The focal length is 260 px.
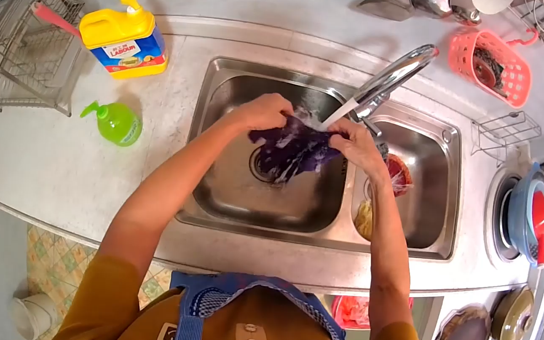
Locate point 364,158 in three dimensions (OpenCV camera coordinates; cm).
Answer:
(14.7, -2.0, 39.7)

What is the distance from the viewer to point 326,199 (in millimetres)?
710

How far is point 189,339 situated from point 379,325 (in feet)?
0.863

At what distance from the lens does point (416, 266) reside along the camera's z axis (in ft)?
1.836

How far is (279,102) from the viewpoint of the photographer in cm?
40.7

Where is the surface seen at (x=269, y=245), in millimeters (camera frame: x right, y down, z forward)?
(-5, 159, 534)

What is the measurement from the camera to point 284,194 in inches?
31.11

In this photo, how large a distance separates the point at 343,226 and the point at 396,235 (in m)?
0.251

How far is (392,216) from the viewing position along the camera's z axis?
0.370 metres

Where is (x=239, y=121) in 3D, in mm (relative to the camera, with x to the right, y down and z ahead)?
(-45, -67, 353)

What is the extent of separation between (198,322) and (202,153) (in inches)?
8.27

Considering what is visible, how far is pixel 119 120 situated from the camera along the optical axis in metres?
0.453

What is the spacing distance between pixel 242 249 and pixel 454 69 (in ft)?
1.899

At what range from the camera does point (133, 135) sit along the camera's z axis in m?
0.499

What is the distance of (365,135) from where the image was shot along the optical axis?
410mm

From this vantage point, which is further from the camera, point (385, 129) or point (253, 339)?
point (385, 129)

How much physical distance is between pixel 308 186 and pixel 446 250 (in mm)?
471

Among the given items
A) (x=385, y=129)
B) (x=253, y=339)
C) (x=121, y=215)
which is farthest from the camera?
(x=385, y=129)

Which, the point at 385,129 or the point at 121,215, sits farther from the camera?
the point at 385,129

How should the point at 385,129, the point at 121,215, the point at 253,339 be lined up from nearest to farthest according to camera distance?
1. the point at 253,339
2. the point at 121,215
3. the point at 385,129

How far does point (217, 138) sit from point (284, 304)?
231 millimetres

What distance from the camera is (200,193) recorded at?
0.686 meters
